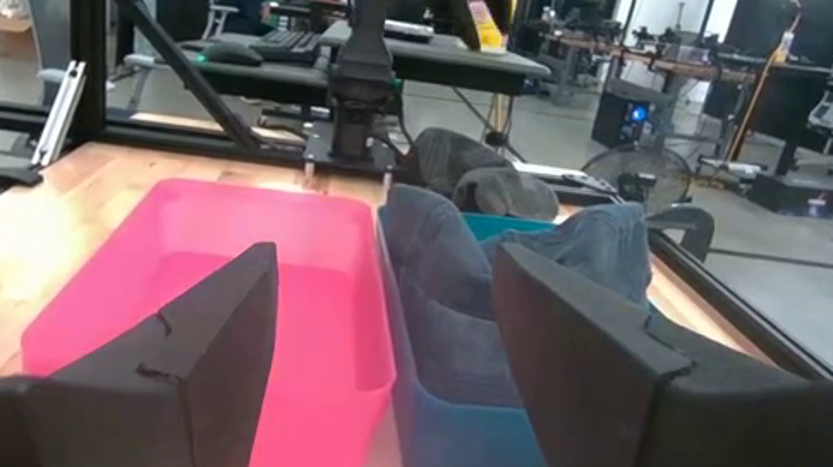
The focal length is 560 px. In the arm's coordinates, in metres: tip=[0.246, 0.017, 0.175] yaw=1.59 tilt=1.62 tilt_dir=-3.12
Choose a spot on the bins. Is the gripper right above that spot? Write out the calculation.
Bins: pixel (327, 315)
Spot straight below the gripper: below the picture
Gap right in the picture: about 0.008 m
Gap up in the picture: about 0.293 m
Picture right, in the arm's axes = (cos(yaw), sin(yaw)) = (cos(1.59), sin(1.59)) = (-0.019, 1.000)
Picture up, in the arm's axes = (-sin(yaw), cos(yaw)) = (-1.000, -0.019)
Move = gap right * picture right + gap up * picture up = 0.008 * (-0.019, 1.000) + 0.293 * (-1.000, -0.019) = (-0.293, 0.002) m
Goal = tip + move = (0.246, 0.017) + (-0.293, 0.002) = (-0.047, 0.019) m
Length of the move = sqrt((-0.293)^2 + 0.002^2) = 0.293 m
Lined up (within 0.02 m)? 0.293 >= 0.02, so no
